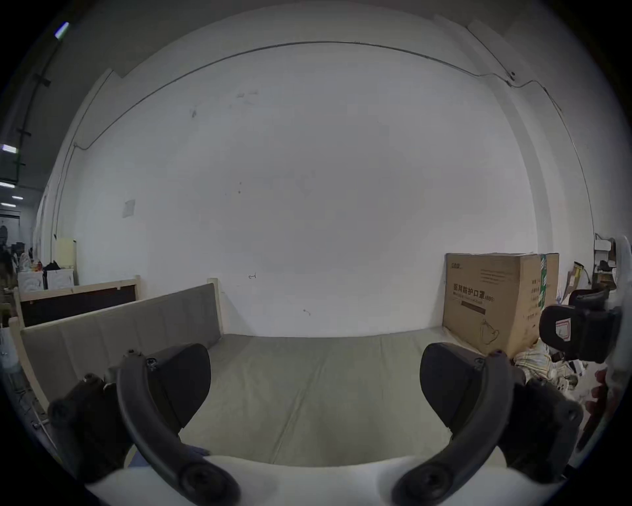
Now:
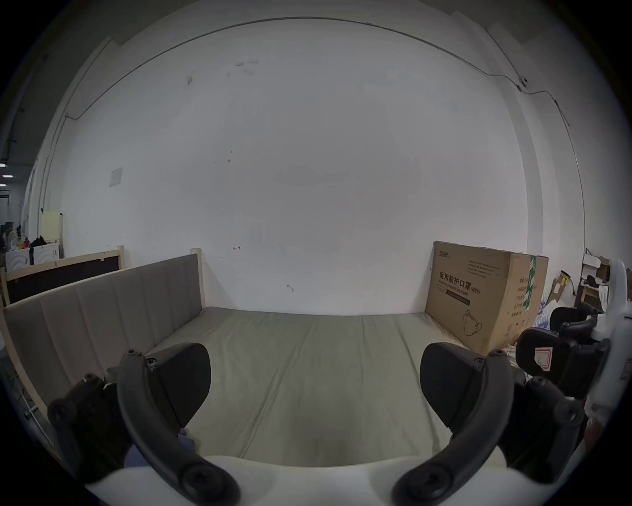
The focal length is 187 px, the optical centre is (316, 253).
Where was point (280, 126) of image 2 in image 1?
[286, 155]
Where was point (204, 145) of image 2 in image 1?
[214, 177]
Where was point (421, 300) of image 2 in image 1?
[438, 314]
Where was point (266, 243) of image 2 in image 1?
[281, 270]
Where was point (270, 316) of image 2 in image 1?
[289, 341]
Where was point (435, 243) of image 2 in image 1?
[447, 256]
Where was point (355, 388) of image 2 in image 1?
[376, 406]
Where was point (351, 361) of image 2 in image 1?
[371, 380]
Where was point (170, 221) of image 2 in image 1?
[186, 251]
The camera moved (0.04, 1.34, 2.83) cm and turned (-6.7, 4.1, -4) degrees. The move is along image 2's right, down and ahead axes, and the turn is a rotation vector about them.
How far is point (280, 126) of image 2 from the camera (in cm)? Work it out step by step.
Match in image 1: (286, 155)
Lens distortion: too large to triangulate
Depth by eye ≈ 95.9 cm
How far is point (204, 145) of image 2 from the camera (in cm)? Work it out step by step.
Match in image 1: (214, 177)
Lens distortion: too large to triangulate
Depth by eye ≈ 96.1 cm
